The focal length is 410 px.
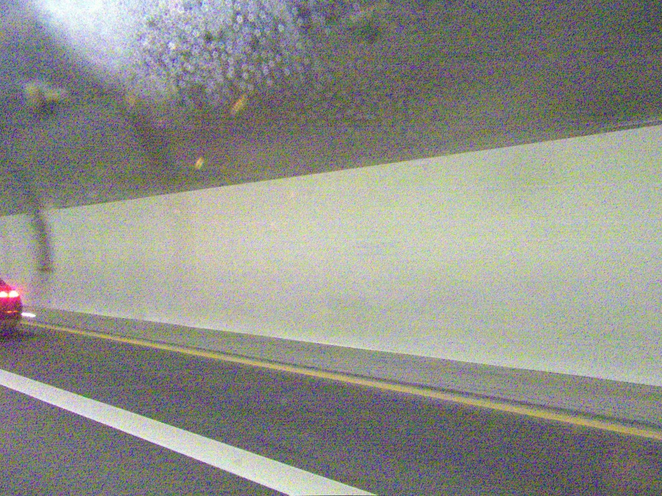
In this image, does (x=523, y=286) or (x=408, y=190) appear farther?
(x=408, y=190)

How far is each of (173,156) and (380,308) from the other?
572 cm

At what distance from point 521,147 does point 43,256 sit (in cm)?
1452

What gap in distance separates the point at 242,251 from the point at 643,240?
6937 millimetres

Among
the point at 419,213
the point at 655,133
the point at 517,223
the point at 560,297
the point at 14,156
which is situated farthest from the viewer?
the point at 14,156

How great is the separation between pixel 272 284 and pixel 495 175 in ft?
15.1

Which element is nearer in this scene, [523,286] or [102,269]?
[523,286]

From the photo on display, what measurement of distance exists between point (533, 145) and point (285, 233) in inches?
181

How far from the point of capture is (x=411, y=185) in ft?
21.2

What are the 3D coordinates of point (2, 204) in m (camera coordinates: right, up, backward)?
(-11.63, 1.47, -14.81)

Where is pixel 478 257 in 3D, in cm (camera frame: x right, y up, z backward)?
(221, -13, -602)

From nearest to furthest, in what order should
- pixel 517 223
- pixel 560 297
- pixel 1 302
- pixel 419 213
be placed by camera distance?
pixel 560 297 → pixel 517 223 → pixel 419 213 → pixel 1 302

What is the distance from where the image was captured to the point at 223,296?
8.93 meters

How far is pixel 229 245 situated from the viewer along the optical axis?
354 inches

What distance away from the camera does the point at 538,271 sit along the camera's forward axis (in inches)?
218

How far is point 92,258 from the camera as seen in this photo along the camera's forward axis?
1211cm

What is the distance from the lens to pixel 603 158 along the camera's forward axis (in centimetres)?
503

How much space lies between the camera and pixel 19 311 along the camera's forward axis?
7.35m

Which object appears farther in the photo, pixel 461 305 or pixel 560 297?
pixel 461 305

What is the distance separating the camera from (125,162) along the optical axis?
10162 millimetres

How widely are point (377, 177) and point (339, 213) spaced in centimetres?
98

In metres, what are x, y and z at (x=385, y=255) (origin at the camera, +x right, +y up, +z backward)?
(0.93, -0.13, -6.86)

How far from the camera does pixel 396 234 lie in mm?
6737
